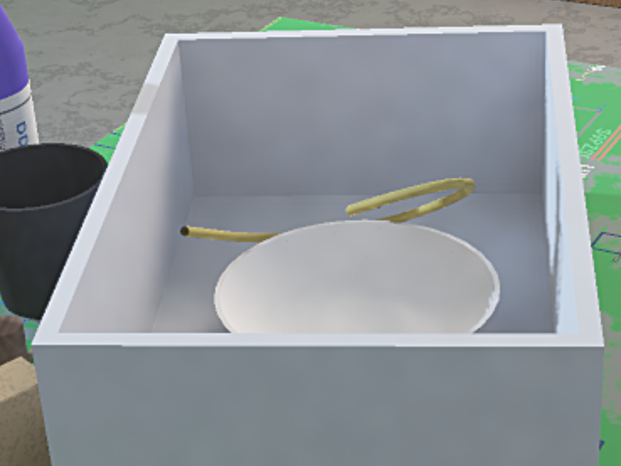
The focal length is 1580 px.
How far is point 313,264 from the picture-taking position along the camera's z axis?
980 mm

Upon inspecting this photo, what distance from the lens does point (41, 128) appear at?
277.4 centimetres

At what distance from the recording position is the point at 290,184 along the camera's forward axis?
1.094 metres

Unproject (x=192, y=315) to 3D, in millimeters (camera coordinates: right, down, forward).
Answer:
(-72, 50, 967)

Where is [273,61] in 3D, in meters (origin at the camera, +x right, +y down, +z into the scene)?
(-0.025, -0.113, 1.051)

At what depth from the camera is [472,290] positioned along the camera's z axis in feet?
3.070

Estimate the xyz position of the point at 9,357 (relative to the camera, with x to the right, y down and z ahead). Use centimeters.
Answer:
(-17.7, 7.3, 92.5)

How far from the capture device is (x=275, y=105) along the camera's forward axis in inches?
41.97

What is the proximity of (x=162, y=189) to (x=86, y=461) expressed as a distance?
0.271 metres

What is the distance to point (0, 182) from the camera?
999mm

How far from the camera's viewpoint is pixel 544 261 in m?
1.001

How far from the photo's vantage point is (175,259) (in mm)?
1028

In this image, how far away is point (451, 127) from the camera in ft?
3.488
